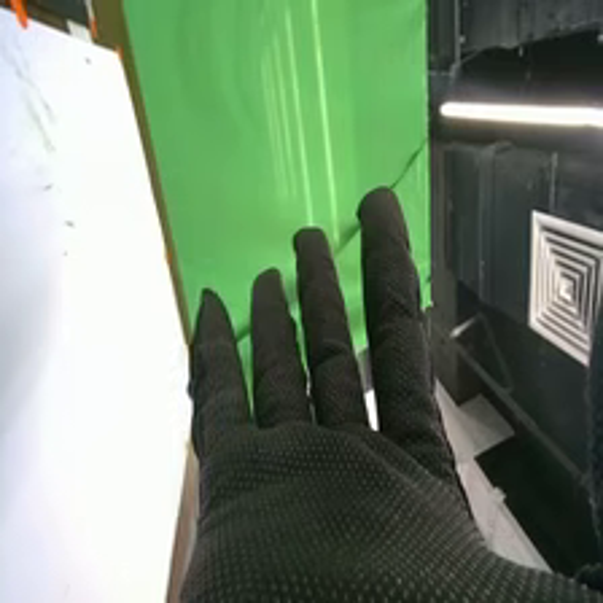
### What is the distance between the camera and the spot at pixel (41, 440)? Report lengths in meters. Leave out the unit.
0.189

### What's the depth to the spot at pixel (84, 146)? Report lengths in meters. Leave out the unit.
0.293

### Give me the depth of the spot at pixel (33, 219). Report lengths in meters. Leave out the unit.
0.210

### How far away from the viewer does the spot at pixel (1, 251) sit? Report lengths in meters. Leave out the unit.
0.180

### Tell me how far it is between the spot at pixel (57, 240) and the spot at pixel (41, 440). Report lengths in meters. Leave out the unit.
0.090

